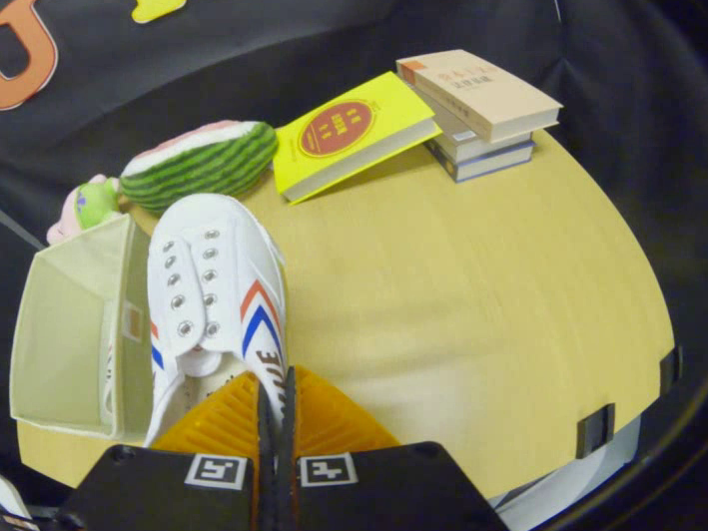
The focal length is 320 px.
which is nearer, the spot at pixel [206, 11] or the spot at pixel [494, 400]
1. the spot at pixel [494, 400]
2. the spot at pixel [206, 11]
1

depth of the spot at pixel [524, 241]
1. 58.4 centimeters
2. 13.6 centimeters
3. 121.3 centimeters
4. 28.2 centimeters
4

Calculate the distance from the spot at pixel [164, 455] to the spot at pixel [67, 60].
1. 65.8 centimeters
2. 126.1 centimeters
1

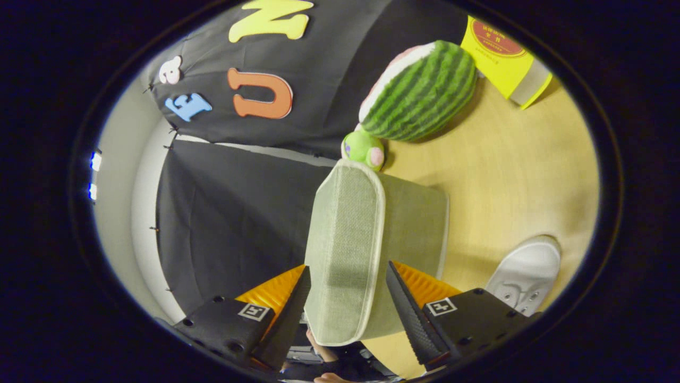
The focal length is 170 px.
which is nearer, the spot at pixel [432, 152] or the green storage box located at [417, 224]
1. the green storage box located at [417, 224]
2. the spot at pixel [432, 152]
1

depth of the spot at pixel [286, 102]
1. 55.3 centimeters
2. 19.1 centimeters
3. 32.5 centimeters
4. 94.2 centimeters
1

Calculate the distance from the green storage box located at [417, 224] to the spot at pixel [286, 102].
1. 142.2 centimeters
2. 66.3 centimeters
2

